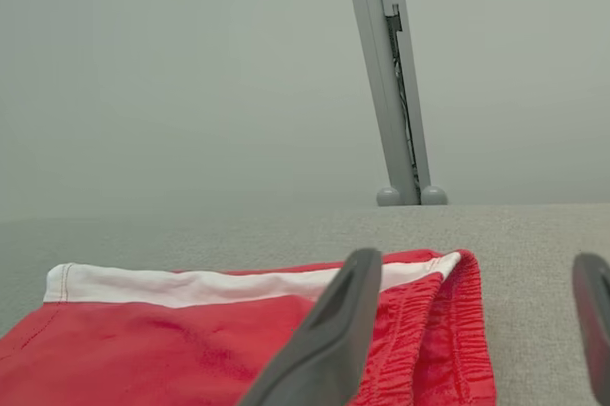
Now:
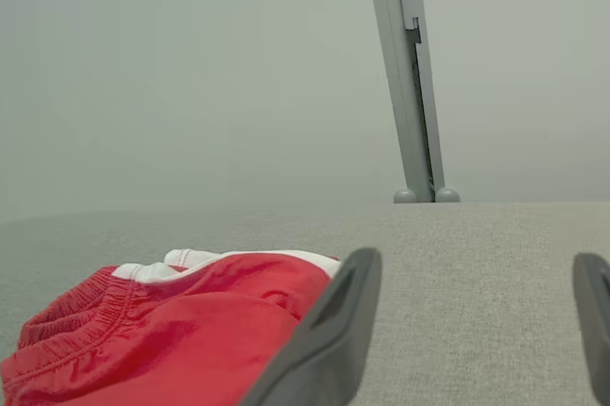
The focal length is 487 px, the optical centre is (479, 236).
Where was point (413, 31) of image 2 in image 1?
[393, 18]
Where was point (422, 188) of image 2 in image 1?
[407, 186]
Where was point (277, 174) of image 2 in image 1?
[252, 173]
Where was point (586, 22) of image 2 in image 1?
[579, 8]
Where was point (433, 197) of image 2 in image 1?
[418, 196]
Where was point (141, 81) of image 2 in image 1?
[103, 75]
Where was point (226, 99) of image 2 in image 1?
[195, 93]
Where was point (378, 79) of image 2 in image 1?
[357, 70]
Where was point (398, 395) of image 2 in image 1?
out of view
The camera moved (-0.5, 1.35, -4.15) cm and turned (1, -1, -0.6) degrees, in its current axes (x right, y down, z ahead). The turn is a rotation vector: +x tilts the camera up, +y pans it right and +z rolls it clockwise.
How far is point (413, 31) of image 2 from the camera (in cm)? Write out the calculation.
In image 1: (393, 18)
Lens distortion: small
Without the rotation = (393, 18) rotated by (-1, 1, 0.6) degrees = (405, 28)
Disparity in x = 405 − 413 = -8 px, too small to triangulate
Depth by eye ≈ 67.0 cm
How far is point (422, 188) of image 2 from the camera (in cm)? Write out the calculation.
In image 1: (407, 186)
Lens distortion: small
Without the rotation = (407, 186) rotated by (-1, 1, 0.6) degrees = (416, 194)
Disparity in x = 416 − 422 = -6 px, too small to triangulate
Depth by eye ≈ 79.4 cm
